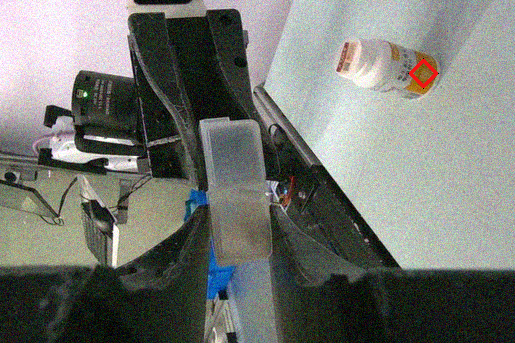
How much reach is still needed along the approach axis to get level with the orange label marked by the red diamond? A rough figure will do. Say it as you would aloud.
twenty centimetres
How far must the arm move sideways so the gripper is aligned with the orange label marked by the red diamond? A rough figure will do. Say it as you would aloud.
nineteen centimetres right
